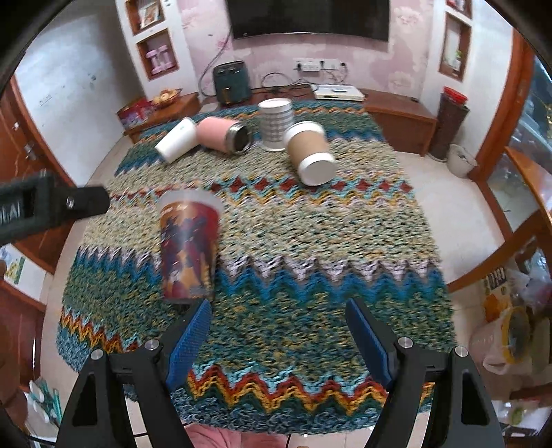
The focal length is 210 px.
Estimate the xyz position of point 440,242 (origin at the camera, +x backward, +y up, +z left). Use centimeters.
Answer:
(-94.6, 0.3, -90.6)

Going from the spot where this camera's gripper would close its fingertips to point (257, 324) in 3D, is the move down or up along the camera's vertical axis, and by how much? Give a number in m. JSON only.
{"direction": "down", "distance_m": 0.050}

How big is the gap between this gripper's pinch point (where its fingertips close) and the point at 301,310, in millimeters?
98

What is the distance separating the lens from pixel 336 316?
21.1 centimetres

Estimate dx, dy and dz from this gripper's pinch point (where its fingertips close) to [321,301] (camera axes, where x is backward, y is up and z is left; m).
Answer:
(-0.092, -0.027, -0.045)

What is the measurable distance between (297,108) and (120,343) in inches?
23.44

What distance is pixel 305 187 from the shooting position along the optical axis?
0.304 metres

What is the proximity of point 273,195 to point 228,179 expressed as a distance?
80mm

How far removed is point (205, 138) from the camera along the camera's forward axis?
34.8 centimetres

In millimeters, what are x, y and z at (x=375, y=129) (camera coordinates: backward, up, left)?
(-382, 248, -208)

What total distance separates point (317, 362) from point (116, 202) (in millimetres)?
455

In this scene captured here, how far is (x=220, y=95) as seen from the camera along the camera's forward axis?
3.536 ft

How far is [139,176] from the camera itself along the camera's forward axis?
1.240 feet

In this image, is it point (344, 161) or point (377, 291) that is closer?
point (377, 291)

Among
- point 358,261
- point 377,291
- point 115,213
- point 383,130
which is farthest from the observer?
point 383,130

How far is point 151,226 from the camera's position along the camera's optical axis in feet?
0.978

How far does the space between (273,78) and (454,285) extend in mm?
1729

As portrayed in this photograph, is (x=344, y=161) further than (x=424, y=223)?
Yes

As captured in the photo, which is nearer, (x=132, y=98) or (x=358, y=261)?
(x=358, y=261)

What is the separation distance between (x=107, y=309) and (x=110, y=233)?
0.151m

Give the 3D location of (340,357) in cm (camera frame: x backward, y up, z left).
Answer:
(-18.9, -11.7, -6.2)

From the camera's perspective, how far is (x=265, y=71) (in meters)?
1.179

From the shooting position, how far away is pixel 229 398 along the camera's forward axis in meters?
0.174

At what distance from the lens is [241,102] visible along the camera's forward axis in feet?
3.806

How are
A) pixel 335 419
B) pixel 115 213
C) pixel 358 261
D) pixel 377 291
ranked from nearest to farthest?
pixel 335 419 → pixel 377 291 → pixel 358 261 → pixel 115 213

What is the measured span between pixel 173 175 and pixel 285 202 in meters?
0.231

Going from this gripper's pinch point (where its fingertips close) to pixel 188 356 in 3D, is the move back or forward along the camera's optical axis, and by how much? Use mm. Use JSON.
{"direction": "back", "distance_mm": 52}
